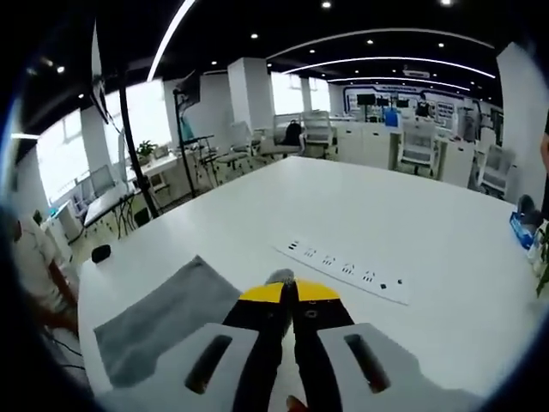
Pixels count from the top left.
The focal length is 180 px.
What's the range from the camera to pixel 402,89? Measure in feet. Tell me briefly.
The distance between the lens and pixel 402,89 is 15.1 feet.
Which one is closer up, the white bench seen at 412,232 or pixel 197,118? Use a full sentence.
Between the white bench seen at 412,232 and pixel 197,118, the one closer to the camera is the white bench seen at 412,232.
Is pixel 416,144 in excess of 2.7 feet from the lens?
Yes.
Is pixel 154,290 nearer the camera than pixel 387,130 is?
Yes.
